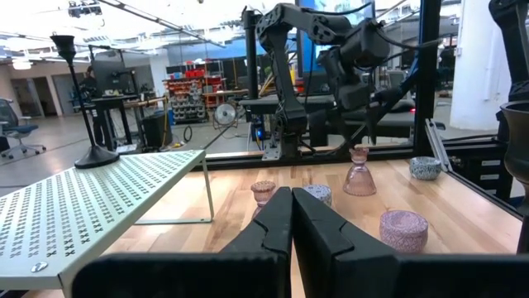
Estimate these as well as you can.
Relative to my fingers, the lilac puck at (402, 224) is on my right.
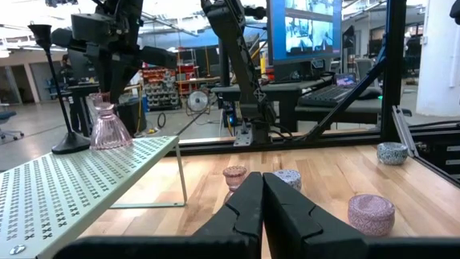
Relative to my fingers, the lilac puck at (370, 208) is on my right.
